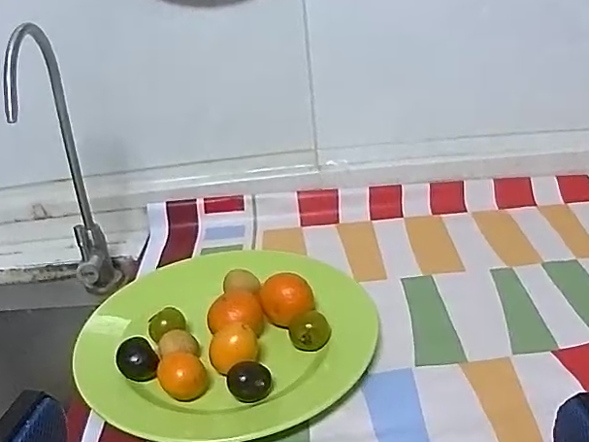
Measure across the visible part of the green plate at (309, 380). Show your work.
Actual size ≈ 21.8 cm
Edge pixels: (73, 377), (378, 321)
Apparent size = sqrt((378 - 73)^2 + (377 - 321)^2) = 310 px
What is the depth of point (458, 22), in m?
0.558
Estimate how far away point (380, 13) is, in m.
0.551
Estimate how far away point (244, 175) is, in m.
0.611
